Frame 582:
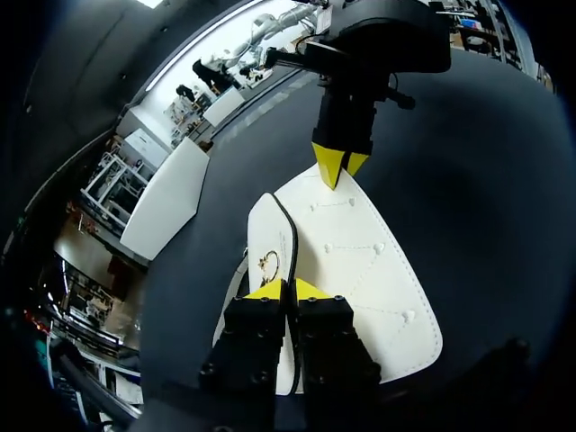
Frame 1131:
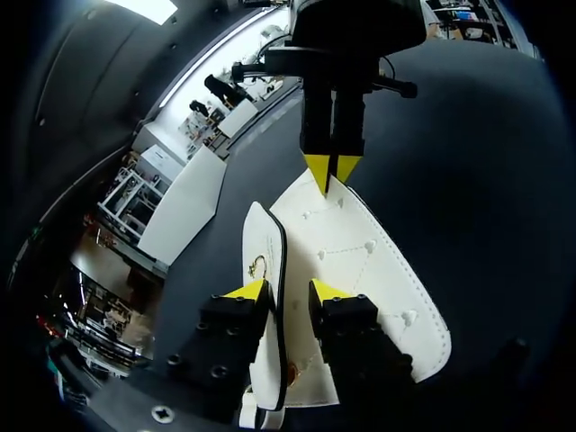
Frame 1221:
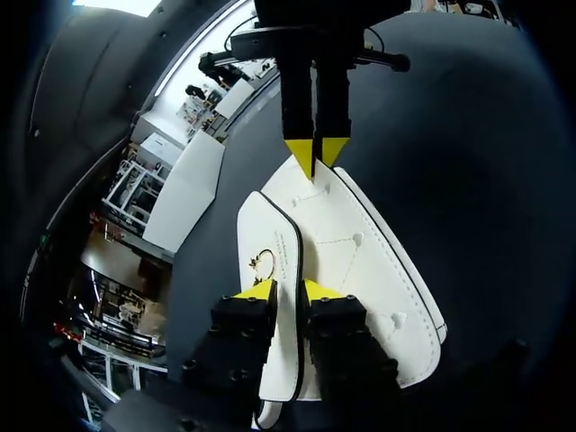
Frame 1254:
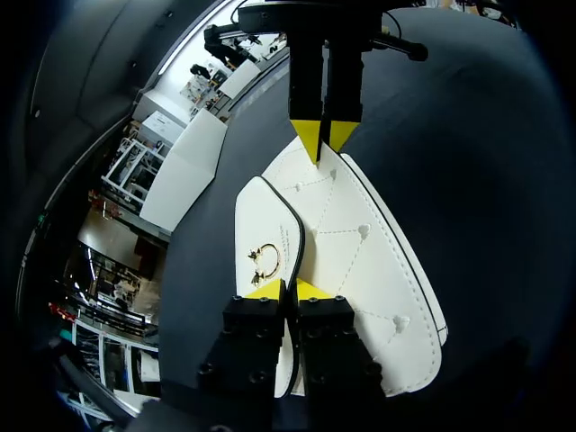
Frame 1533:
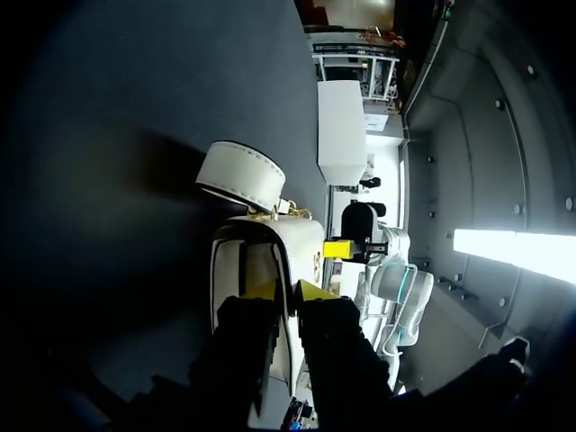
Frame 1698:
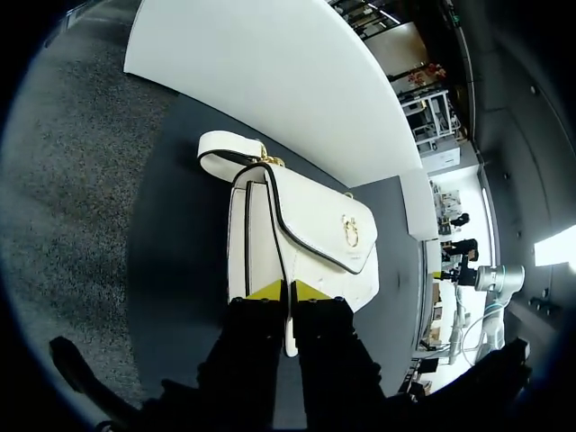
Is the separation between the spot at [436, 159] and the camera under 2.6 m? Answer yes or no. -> no
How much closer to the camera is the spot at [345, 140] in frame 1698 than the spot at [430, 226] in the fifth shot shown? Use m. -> 3.302
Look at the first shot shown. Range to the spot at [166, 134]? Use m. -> 4.621
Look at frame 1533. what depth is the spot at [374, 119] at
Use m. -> 4.320
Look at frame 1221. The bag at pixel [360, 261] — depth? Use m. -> 0.093
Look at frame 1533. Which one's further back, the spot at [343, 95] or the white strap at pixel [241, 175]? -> spot at [343, 95]
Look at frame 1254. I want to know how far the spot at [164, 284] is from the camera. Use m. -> 0.468
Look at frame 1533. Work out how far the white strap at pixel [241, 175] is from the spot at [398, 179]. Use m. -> 6.205
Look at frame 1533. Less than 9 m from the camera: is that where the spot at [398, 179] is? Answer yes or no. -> yes
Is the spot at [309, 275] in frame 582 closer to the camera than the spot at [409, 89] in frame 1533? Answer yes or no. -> yes
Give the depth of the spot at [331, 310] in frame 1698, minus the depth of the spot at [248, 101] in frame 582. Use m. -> -1.088
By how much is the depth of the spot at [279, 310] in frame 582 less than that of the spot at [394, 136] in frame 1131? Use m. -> 0.138
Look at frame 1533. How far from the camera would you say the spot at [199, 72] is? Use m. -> 0.085
